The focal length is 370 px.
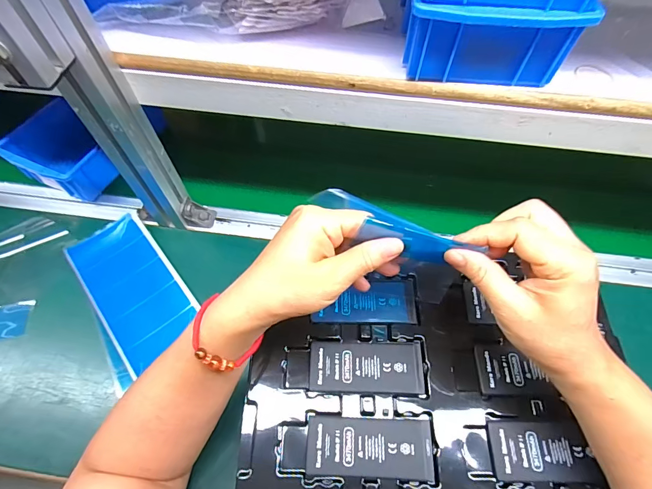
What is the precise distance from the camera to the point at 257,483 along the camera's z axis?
279 mm

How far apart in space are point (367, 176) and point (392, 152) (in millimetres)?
98

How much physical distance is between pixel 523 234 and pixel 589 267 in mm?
40

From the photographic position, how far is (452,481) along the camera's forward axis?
27.9cm

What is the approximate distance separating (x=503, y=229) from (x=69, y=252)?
1.703 feet

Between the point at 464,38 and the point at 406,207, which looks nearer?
the point at 464,38

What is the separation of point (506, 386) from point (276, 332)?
0.218 m

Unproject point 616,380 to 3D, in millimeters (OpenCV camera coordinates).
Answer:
(187, 88, 235)

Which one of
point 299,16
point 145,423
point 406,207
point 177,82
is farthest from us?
point 406,207

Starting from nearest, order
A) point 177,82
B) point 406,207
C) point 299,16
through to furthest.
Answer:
point 299,16, point 177,82, point 406,207

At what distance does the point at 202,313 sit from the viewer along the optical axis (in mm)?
270

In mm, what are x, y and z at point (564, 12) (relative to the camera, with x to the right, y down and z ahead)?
(167, -162, 256)

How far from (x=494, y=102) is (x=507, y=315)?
0.626 feet

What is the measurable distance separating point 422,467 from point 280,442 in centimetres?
11.5

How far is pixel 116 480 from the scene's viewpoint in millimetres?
283

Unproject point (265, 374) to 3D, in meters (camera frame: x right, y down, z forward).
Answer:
(-0.061, 0.131, 0.367)

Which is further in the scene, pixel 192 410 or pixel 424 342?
pixel 424 342

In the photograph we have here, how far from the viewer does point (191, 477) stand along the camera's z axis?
359 millimetres

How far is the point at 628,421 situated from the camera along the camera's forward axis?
23.1 centimetres

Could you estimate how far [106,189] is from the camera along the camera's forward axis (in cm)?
54.1

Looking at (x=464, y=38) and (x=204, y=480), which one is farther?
(x=204, y=480)

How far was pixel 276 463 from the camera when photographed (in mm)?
285

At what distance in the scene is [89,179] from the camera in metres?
0.510
